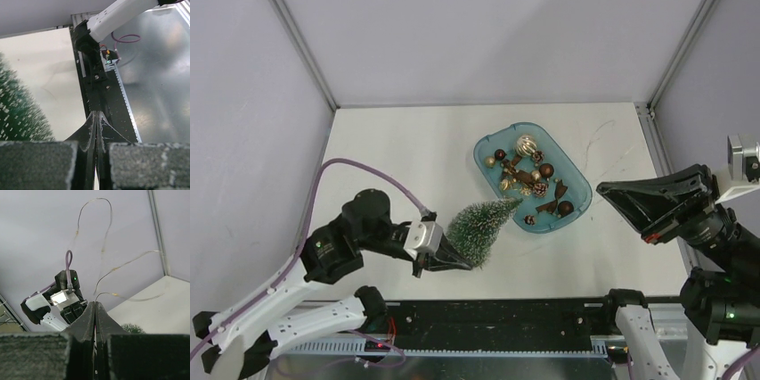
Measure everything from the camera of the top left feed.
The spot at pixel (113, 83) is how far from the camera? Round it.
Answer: About 54 centimetres from the camera.
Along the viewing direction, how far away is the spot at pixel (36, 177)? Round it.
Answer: It's about 3 centimetres away.
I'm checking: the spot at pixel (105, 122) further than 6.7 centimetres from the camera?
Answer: yes
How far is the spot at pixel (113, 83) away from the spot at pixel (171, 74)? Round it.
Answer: About 22 centimetres apart.
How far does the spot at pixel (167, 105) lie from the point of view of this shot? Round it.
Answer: Estimated at 49 centimetres.
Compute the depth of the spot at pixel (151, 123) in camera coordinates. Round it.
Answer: Somewhere near 46 centimetres.
